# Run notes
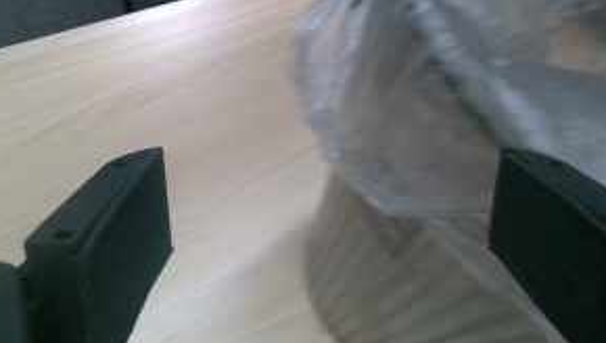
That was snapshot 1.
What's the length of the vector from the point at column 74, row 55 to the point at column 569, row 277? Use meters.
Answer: 0.449 m
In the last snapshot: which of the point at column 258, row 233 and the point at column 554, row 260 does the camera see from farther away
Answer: It would be the point at column 258, row 233.
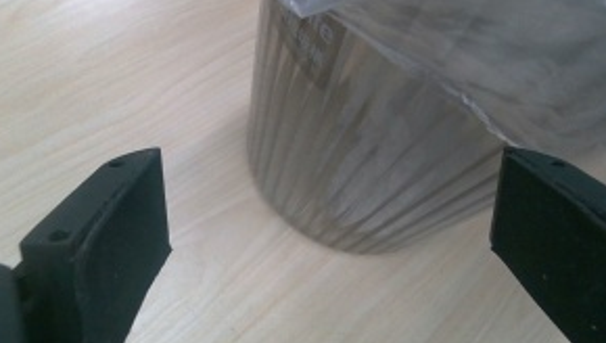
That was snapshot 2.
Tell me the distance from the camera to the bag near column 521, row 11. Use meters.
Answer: Estimated at 0.102 m.
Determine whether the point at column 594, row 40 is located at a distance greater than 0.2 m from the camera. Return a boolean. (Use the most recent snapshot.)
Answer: false
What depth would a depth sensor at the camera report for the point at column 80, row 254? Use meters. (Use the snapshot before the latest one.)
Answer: The depth is 0.065 m.
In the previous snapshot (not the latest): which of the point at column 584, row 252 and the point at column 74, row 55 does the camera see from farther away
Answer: I'd go with the point at column 74, row 55.
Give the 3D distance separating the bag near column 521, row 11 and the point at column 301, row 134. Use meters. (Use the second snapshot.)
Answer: Around 0.128 m, point to point.
